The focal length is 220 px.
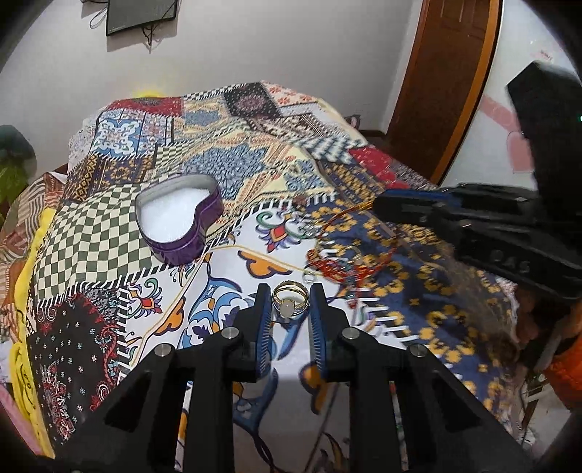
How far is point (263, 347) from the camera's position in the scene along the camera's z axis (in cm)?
7.7

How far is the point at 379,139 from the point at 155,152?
2.151 m

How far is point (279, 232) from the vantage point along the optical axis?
18.8 centimetres

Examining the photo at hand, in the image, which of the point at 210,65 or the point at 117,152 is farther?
the point at 210,65

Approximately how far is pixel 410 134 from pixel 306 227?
2036mm

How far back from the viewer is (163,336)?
0.463 ft

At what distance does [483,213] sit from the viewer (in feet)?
0.262

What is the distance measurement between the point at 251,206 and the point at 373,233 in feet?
0.389

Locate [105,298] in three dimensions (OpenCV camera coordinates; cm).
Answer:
(-18.4, 6.3, 15.6)

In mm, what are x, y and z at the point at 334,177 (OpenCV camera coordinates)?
(55, -75, 283)

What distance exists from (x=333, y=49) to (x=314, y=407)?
72.13 inches

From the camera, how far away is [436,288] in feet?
0.449

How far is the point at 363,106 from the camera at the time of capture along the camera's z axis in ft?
5.659

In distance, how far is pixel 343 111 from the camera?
168.1 cm

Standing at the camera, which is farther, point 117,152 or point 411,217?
point 117,152

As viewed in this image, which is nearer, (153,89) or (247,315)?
(247,315)

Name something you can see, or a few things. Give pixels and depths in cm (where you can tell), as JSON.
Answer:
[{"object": "gold ring", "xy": [291, 299]}, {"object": "purple heart tin", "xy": [179, 221], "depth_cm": 20.2}, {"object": "quilt", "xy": [109, 233], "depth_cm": 20.6}]

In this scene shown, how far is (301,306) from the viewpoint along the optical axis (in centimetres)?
12.8
